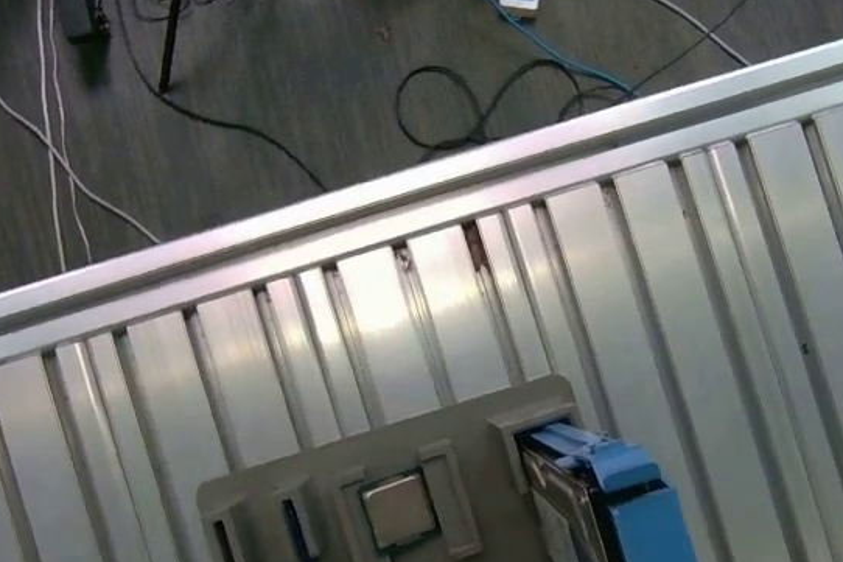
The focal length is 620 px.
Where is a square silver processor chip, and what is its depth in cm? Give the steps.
Pixel: (398, 511)
Opposite edges: (389, 480), (410, 542)
Apparent span = sqrt((410 - 389)^2 + (542 - 480)^2) = 65 px
Physical span ≈ 3.4 cm
Distance from the camera = focal length * physical span / apparent span = 620 * 3.4 / 65 = 32.4 cm
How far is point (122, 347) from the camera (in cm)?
33.9
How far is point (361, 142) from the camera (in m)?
1.192
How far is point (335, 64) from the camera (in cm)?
119.4
